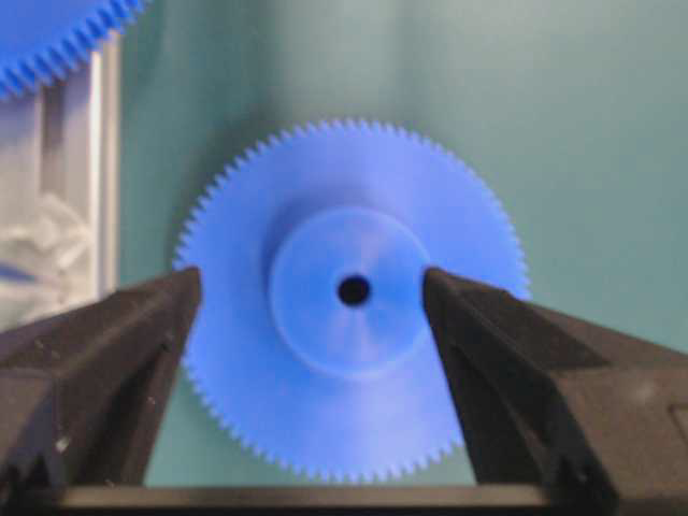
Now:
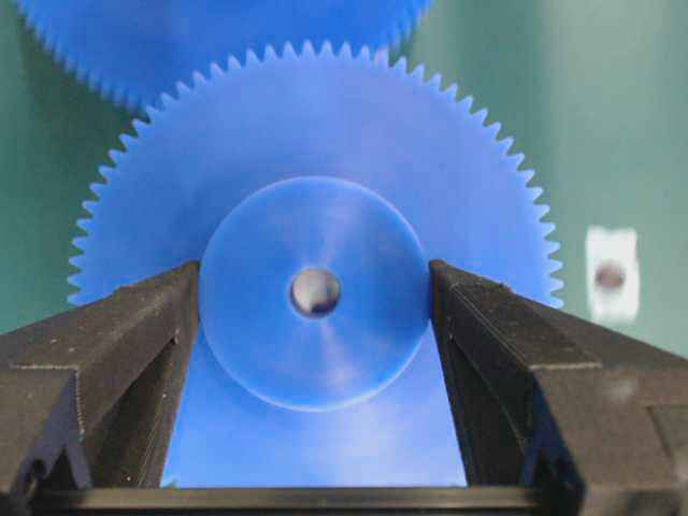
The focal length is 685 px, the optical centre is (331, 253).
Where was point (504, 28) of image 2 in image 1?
[246, 59]
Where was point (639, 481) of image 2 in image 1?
on the gripper
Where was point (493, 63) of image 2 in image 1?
[234, 90]
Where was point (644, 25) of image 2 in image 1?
[375, 64]
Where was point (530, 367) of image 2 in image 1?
on the gripper
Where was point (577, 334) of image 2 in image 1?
on the gripper
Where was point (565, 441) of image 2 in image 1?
on the gripper
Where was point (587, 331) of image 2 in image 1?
on the gripper
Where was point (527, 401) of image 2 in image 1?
on the gripper
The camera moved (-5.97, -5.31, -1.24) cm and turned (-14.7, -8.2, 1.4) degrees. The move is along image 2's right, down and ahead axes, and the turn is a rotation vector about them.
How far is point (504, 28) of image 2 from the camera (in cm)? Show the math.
In image 1: (246, 59)
Lens distortion: small
Without the rotation = (246, 59) rotated by (14.7, 8.2, -1.4) degrees = (333, -147)
Shift in y = -147 - 28 = -175 px
Pixels from centre = -147 - 253 = -400 px
Depth = (focal length * move down - pixels from centre * move ahead) / shift = (685 * (-5.31) - (-400) * (-1.24)) / (-175) = (-3637.35 - 496) / (-175) = -4133.35 / (-175) = 23.6 cm
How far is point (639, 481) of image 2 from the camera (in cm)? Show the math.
In image 1: it moves with the camera, so can't triangulate
Estimated depth: about 7.6 cm
